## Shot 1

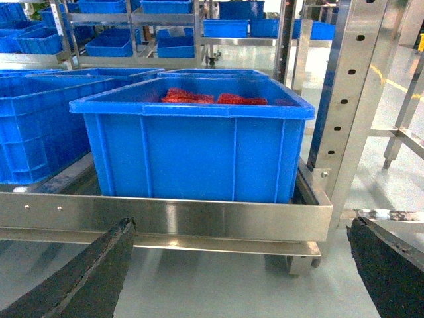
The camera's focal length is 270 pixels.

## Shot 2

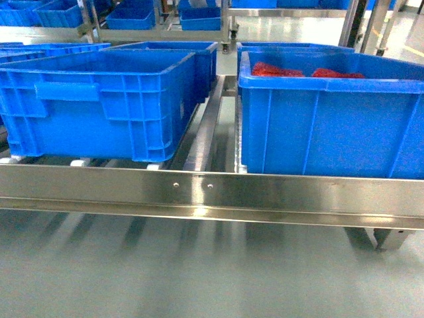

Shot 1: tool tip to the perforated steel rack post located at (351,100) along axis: 0.376 metres
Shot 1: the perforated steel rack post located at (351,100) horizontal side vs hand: Right
